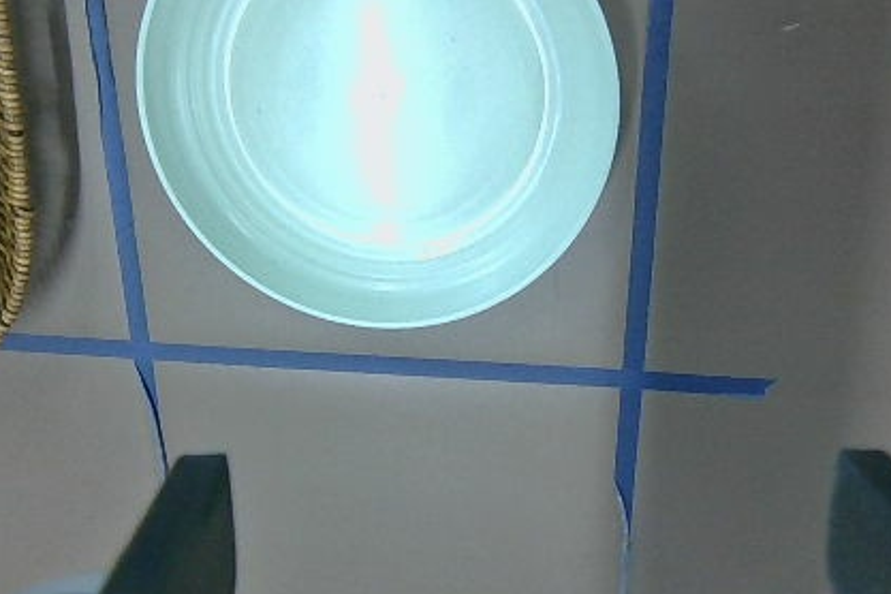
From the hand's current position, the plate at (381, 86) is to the left.
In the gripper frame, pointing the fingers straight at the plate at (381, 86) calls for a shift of 5cm left and 5cm up.
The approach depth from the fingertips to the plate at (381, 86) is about 27cm.
